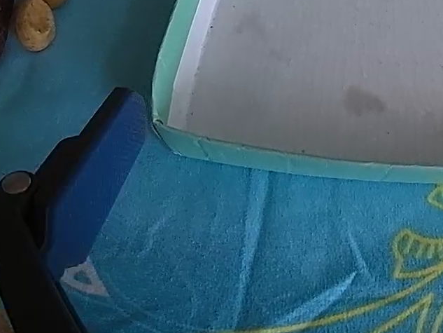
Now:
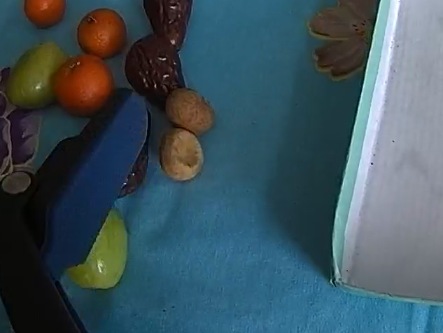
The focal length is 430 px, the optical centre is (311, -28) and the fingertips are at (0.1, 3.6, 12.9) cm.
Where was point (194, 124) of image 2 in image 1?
out of view
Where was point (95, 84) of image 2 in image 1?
out of view
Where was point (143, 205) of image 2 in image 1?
[0, 78]
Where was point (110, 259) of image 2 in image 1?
out of view
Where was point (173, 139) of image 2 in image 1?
[26, 5]
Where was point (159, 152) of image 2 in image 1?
[13, 20]
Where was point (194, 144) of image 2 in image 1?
[46, 12]
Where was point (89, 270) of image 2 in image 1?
out of view
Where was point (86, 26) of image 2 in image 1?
out of view
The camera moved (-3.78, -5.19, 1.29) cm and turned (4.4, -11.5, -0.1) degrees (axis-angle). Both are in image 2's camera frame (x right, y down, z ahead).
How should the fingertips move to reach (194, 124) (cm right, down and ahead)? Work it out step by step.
In image 1: out of view, so can't triangulate
Depth ≈ 21.0 cm
Right of the camera ≈ -6.1 cm
Down from the camera ≈ 8.0 cm
From the fingertips = (right, down, depth) - fingertips = (-6.1, 8.0, 21.0) - (0.1, 3.6, 12.9) = (-6.2, 4.4, 8.1) cm
Would the fingertips close on that exact spot? no
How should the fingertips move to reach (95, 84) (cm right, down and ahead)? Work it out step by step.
In image 1: out of view, so can't triangulate
Depth ≈ 22.6 cm
Right of the camera ≈ -12.8 cm
Down from the camera ≈ 6.6 cm
From the fingertips = (right, down, depth) - fingertips = (-12.8, 6.6, 22.6) - (0.1, 3.6, 12.9) = (-12.9, 3.0, 9.7) cm
Would the fingertips close on that exact spot? no
